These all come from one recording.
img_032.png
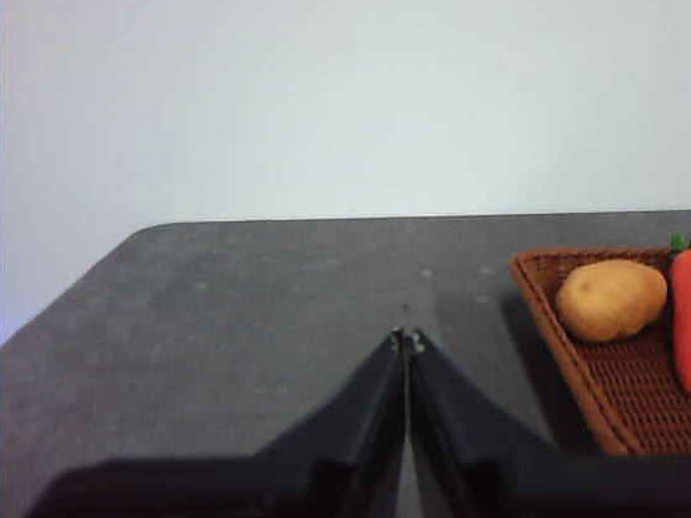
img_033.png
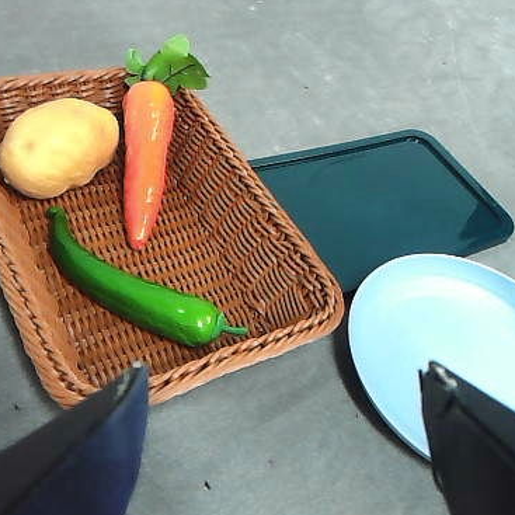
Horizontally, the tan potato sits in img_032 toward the right.
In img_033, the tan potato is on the left.
